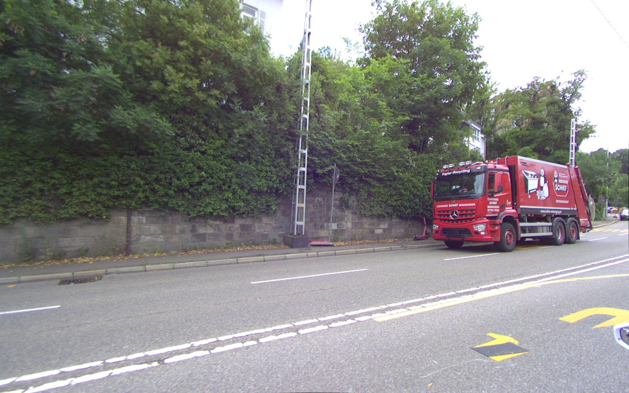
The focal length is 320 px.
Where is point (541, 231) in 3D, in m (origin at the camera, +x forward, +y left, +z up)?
(13.35, -9.28, -1.29)

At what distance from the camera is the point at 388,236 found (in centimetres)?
1488

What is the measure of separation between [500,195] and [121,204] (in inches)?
505

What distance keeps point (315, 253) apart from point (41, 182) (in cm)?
787

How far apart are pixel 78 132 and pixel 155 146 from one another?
6.15 ft

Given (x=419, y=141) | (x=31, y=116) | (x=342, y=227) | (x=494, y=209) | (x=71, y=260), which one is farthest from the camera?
(x=419, y=141)

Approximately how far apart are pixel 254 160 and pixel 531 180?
11046mm

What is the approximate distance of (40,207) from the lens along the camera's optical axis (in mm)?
8427

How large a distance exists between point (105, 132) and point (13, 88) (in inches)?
78.7

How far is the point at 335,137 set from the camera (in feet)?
44.8

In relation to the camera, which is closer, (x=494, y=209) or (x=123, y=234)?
(x=123, y=234)

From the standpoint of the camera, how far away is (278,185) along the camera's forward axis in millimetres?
11663

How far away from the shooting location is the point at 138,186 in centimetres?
942

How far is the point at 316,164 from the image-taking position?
12579 mm

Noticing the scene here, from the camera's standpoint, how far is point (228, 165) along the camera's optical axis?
1059 cm

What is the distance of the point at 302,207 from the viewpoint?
12.0 meters

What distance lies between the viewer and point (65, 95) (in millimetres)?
7717

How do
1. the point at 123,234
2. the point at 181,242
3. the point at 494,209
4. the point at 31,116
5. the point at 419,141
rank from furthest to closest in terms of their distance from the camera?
the point at 419,141 > the point at 494,209 > the point at 181,242 > the point at 123,234 > the point at 31,116

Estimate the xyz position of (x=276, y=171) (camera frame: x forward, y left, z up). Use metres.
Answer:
(11.58, 1.43, 0.94)

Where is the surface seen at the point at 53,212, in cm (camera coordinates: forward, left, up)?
(853, 696, -34)

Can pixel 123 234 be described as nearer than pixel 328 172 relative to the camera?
Yes

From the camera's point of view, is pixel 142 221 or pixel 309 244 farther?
pixel 309 244

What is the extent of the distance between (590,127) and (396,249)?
50.8m
